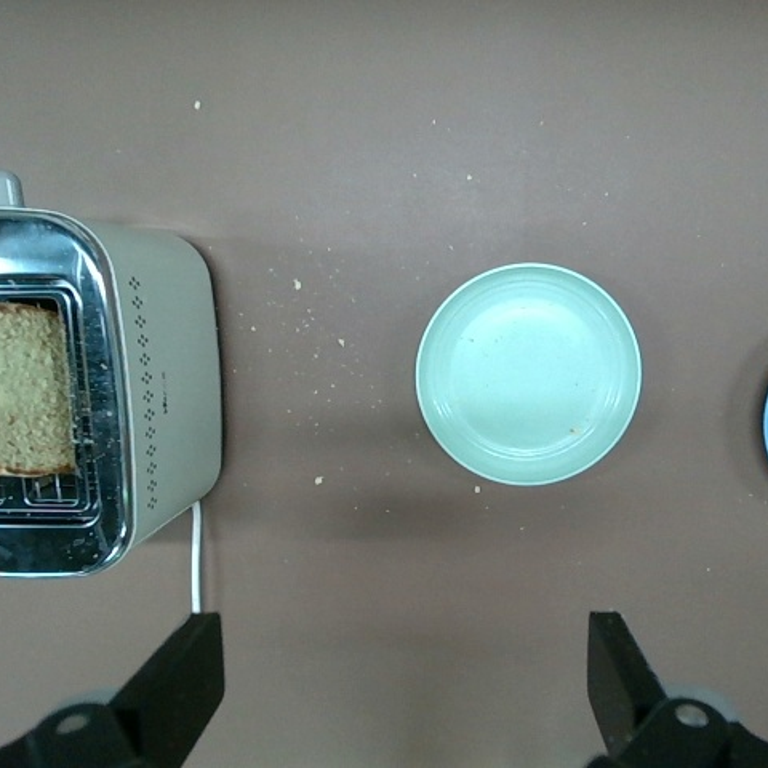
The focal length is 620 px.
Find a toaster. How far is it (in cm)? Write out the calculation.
Location: (130, 292)
Endpoints: (75, 219), (75, 575)
Size in the image = 575 − 219 = 356 px
Physical size ≈ 23.7 cm
Distance from the camera = focal length × physical size / size in the image = 620 × 23.7 / 356 = 41.3 cm
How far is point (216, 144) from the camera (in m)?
0.55
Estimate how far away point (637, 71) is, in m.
0.53
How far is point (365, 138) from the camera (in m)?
0.54
